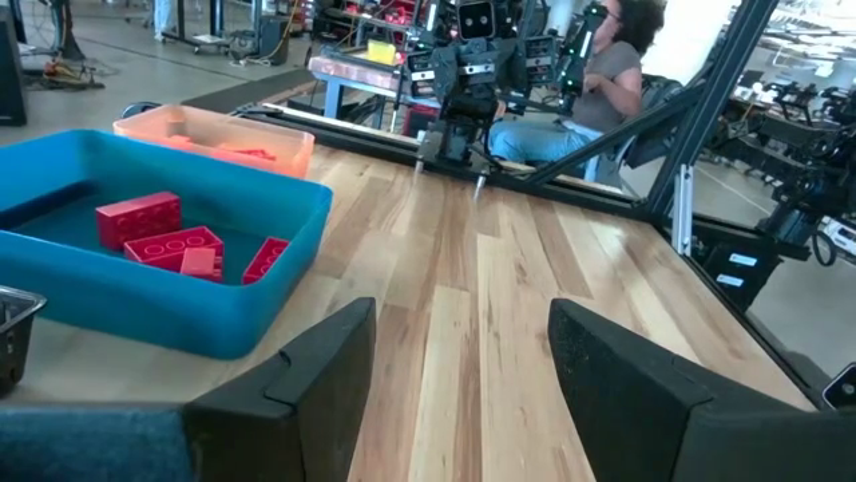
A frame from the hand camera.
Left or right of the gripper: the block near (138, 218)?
left
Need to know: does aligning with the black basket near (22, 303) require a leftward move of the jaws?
yes
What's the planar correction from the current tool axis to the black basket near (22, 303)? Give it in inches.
left by 9.0 inches, then down by 2.1 inches
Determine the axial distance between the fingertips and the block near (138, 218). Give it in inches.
around 10.2 inches
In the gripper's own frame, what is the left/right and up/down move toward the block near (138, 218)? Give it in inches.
left by 10.4 inches, then down by 2.0 inches
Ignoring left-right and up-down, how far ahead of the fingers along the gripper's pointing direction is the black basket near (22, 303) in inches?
around 4.2 inches
